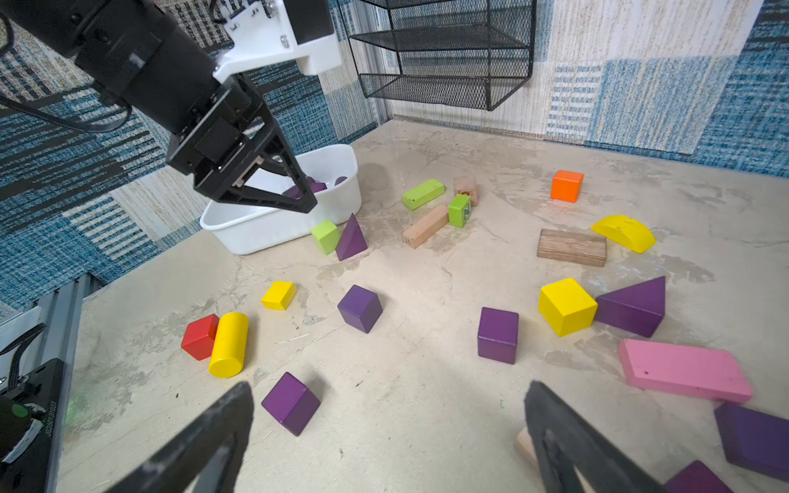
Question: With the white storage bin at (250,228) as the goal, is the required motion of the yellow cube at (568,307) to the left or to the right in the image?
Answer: left

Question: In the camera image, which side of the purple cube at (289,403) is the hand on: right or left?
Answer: right

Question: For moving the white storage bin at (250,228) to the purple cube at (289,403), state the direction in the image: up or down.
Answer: down

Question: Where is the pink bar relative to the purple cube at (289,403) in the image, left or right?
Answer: right

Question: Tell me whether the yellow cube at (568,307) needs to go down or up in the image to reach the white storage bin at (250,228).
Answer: up

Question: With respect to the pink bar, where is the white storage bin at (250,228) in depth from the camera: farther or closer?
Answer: farther

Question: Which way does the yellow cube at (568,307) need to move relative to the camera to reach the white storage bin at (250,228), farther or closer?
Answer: farther

